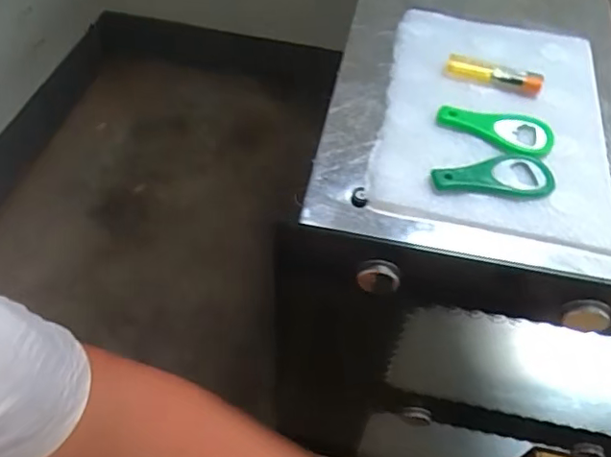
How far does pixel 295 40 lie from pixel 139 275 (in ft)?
3.786

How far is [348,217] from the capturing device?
1.287 feet

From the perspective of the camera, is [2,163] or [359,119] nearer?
[359,119]

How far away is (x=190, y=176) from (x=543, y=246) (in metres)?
1.856

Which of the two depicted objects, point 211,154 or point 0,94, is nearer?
point 0,94

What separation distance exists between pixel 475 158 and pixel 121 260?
1807mm

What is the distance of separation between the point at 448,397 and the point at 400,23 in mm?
372

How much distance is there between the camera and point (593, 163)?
0.443m

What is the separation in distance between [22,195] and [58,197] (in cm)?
12.4

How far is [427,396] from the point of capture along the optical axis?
546 millimetres

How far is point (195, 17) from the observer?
2230 mm

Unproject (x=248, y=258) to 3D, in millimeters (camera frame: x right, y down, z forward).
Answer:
(-221, 117, 2115)

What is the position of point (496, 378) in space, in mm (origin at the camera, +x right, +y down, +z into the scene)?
(187, 147, 536)

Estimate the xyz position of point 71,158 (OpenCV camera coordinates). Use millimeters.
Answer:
(-893, -266, 2086)

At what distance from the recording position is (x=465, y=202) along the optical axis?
1.316ft

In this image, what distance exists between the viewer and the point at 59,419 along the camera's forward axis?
330 millimetres

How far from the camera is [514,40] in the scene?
0.532 metres

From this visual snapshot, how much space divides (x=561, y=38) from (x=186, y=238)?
1723 mm

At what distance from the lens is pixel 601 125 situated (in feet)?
1.546

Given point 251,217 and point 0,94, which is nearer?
point 0,94

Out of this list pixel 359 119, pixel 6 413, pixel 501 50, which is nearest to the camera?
pixel 6 413

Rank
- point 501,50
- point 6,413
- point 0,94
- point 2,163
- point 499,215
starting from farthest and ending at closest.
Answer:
1. point 2,163
2. point 0,94
3. point 501,50
4. point 499,215
5. point 6,413

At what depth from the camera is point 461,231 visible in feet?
1.301
